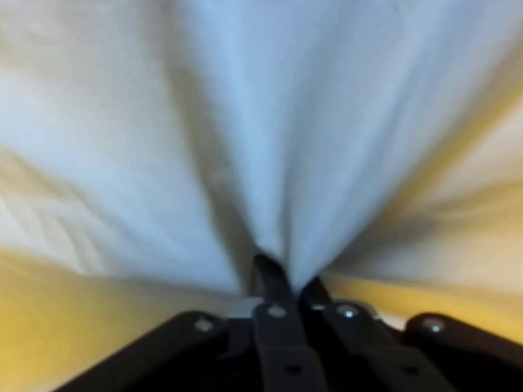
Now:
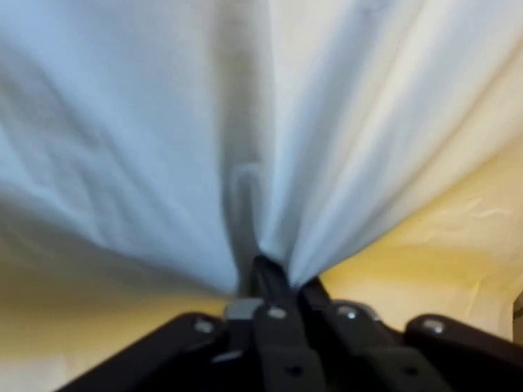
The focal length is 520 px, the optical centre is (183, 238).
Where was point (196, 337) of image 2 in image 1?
on the gripper
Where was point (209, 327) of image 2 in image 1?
on the gripper
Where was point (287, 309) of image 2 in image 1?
on the gripper
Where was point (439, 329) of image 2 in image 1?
on the gripper
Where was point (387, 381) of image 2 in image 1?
on the gripper
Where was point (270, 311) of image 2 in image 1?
on the gripper
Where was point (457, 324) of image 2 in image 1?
on the gripper
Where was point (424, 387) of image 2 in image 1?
on the gripper
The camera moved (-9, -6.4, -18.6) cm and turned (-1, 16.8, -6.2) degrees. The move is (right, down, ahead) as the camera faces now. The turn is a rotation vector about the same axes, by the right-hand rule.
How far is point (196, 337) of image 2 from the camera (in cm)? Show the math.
Match in image 1: it moves with the camera, so can't triangulate
Depth by eye ≈ 11.5 cm
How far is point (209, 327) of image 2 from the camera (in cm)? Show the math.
Match in image 1: it moves with the camera, so can't triangulate
Depth by eye ≈ 11.9 cm
